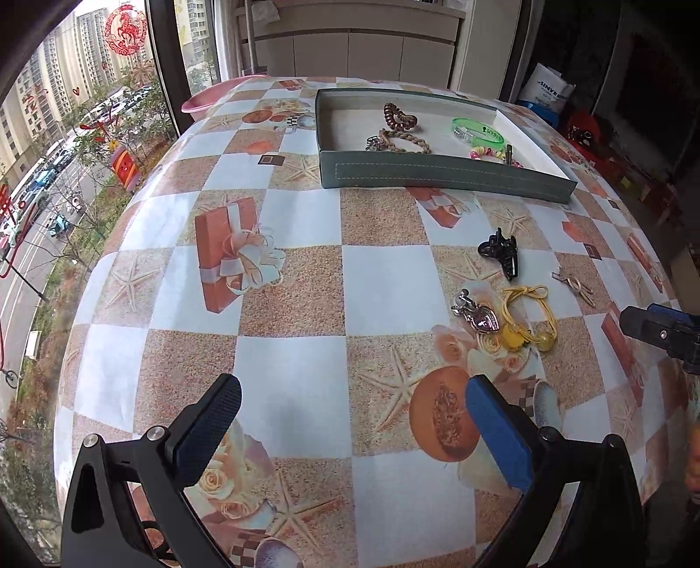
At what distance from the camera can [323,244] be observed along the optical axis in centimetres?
18.3

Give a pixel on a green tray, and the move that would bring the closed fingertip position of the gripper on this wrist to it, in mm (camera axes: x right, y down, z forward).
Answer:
(438, 177), offset (75, -142, 82)

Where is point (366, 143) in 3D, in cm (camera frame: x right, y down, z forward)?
(1.5, -16.8, 25.9)

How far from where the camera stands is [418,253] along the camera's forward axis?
0.183 metres

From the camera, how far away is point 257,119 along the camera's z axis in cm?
28.6

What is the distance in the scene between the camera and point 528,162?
281 mm

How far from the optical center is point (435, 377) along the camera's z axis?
0.139 metres

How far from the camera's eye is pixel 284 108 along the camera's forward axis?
313mm

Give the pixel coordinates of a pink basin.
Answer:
(215, 94)

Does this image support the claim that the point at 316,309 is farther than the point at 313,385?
Yes

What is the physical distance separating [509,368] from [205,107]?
1097 mm

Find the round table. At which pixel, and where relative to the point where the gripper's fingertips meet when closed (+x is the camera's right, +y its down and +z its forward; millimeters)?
[385,284], offset (21, -44, 38)

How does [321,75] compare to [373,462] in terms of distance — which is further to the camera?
[321,75]

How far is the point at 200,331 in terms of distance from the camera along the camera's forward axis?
141 millimetres

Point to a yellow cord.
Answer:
[527, 319]

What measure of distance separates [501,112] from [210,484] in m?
0.549

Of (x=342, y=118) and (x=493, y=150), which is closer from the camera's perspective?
(x=493, y=150)

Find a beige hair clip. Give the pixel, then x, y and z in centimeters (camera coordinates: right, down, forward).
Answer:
[573, 284], at (19.2, -1.2, 17.6)

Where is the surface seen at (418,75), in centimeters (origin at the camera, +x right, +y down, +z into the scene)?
(37.0, -125.7, 110.0)

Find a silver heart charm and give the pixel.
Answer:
(479, 315)

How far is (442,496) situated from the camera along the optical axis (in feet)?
0.346

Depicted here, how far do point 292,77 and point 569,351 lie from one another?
0.659m

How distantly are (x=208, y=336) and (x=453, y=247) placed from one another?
17.6 centimetres
